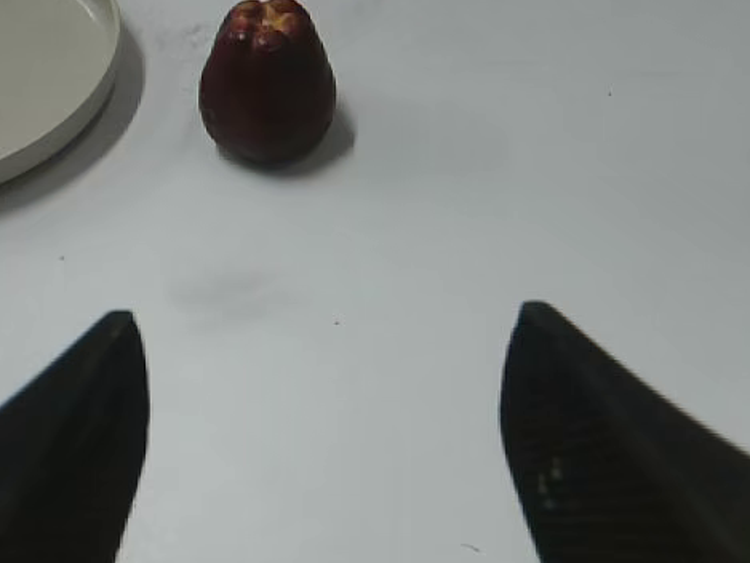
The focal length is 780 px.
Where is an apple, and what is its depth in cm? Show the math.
Pixel: (266, 99)
Opposite edges: (251, 0), (279, 164)
Size in the image = √((279 − 251)² + (164 − 0)²) = 166 px
Physical size ≈ 8.3 cm
Depth = focal length × physical size ÷ size in the image = 780 × 8.3 ÷ 166 = 39.0 cm
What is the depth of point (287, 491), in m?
0.319
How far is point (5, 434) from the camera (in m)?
0.083
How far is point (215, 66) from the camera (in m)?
0.377
